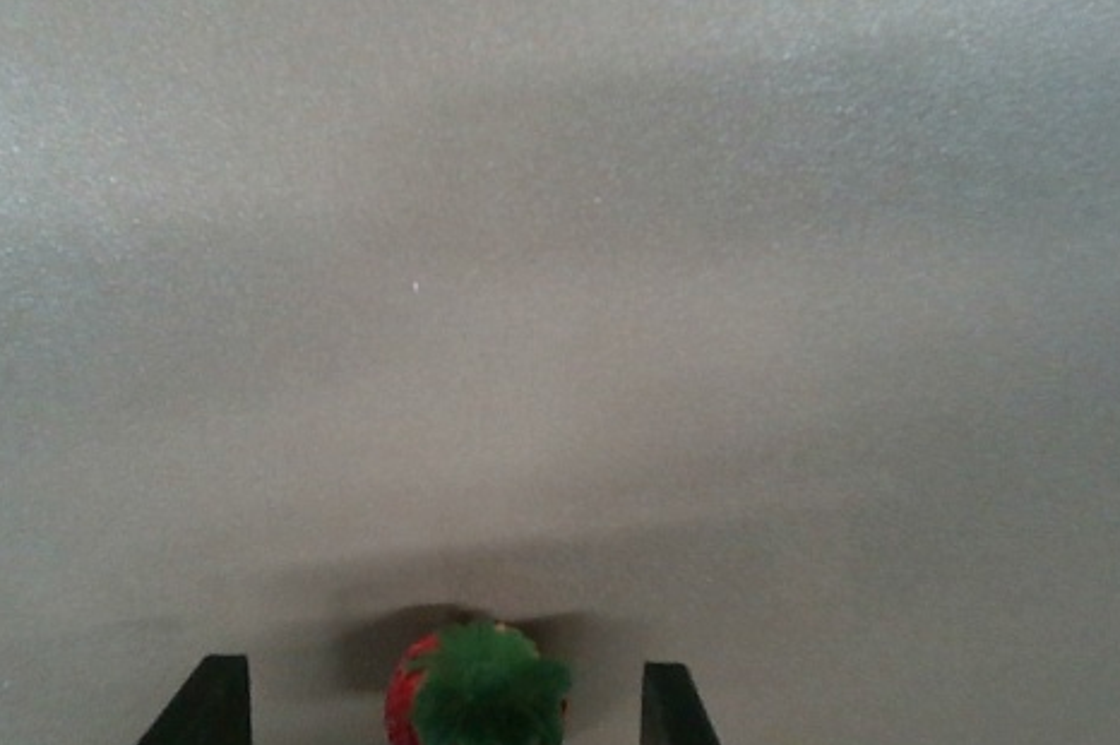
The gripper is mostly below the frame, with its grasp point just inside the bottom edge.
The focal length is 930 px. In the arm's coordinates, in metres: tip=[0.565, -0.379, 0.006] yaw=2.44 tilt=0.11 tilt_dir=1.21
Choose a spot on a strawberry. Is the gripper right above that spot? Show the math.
Strawberry: pixel (479, 712)
Going straight down, the gripper lands at: (444, 735)
Offset right in the image ≈ 0.006 m
Offset up in the image ≈ 0.009 m
Image right, in the arm's axes = (cos(yaw), sin(yaw)) = (cos(2.44), sin(2.44)) = (-0.764, 0.645)
Image up, in the arm's axes = (-sin(yaw), cos(yaw)) = (-0.645, -0.764)
Move = offset right * image right + offset up * image up = 0.006 * (-0.764, 0.645) + 0.009 * (-0.645, -0.764) = (-0.010, -0.003) m
Target = tip + move = (0.565, -0.379) + (-0.010, -0.003) = (0.555, -0.382) m
Distance to move = sqrt((-0.010)^2 + (-0.003)^2) = 0.010 m
Lined up (within 0.02 m)? 0.010 < 0.02, so yes
